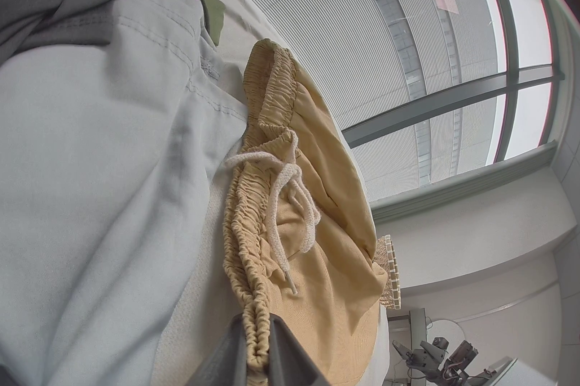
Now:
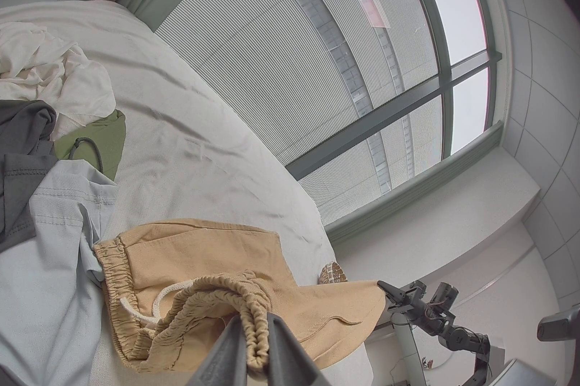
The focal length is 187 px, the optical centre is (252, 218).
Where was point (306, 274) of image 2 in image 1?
hidden
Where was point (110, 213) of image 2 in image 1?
[216, 84]
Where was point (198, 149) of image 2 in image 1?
hidden
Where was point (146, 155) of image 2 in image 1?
[242, 55]
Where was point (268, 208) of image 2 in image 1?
hidden
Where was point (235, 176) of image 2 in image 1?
hidden
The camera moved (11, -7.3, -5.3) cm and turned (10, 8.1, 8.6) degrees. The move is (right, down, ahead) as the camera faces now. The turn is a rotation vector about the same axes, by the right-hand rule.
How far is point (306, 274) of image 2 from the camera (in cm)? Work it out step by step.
In image 1: hidden, so can't triangulate
Depth: about 63.4 cm
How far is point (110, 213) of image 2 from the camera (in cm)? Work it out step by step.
In image 1: (216, 84)
Lens distortion: too large to triangulate
Depth: about 19.5 cm
